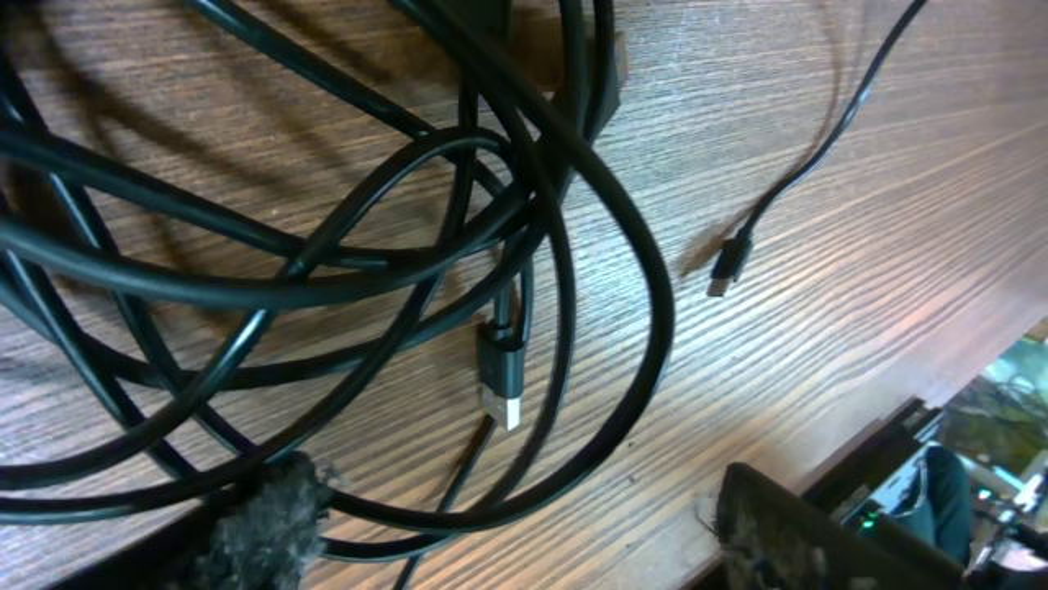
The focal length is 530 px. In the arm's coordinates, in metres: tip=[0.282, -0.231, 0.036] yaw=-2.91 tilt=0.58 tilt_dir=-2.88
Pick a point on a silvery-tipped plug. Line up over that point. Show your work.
Silvery-tipped plug: at (503, 381)
Spot straight below the gripper: (411, 356)
Offset right in the image ~ 0.020 m
Offset up in the image ~ -0.009 m
Image right, in the arm's axes = (cos(yaw), sin(yaw)) = (cos(-2.91), sin(-2.91)) = (-0.973, -0.230)
Image up, in the arm's axes = (-sin(yaw), cos(yaw)) = (0.230, -0.973)
Move = offset right * image right + offset up * image up = 0.020 * (-0.973, -0.230) + (-0.009) * (0.230, -0.973) = (-0.022, 0.004) m
Target = tip + move = (0.282, -0.231) + (-0.022, 0.004) = (0.260, -0.227) m
Distance to move = sqrt((-0.022)**2 + 0.004**2) = 0.022 m
Lined up to begin with (within 0.02 m)? 0.022 >= 0.02, so no
